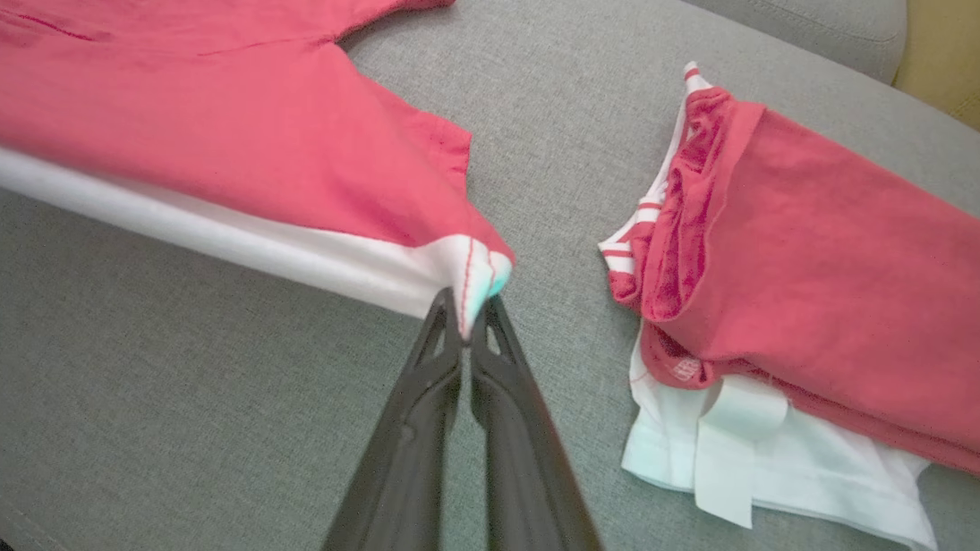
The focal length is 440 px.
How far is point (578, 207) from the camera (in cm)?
21.7
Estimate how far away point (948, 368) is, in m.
0.170
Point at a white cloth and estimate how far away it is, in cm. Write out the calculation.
Pixel: (746, 452)
Edge pixels: (639, 409), (932, 527)
Apparent size = √((932 − 639)² + (527 − 409)²) = 316 px
Physical size ≈ 11.9 cm
Depth = focal length × physical size / apparent size = 440 × 11.9 / 316 = 16.6 cm
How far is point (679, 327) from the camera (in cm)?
16.1
